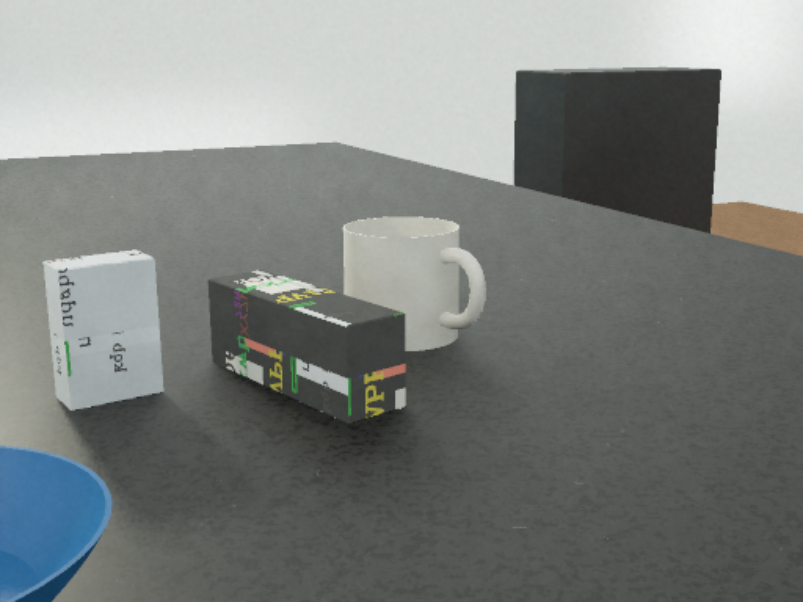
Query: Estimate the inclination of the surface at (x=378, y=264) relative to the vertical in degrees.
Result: 0
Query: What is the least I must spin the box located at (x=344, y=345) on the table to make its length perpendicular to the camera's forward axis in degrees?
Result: 50
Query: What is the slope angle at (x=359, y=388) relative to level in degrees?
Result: 90
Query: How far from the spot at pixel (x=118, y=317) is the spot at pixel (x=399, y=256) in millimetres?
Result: 183
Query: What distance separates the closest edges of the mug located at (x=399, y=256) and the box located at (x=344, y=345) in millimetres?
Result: 52
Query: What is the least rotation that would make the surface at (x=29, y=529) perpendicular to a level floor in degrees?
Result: 42
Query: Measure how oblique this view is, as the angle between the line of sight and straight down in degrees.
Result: 76
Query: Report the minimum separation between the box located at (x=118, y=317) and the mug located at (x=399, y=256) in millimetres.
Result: 142
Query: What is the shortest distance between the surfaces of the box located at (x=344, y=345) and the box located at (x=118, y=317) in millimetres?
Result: 48
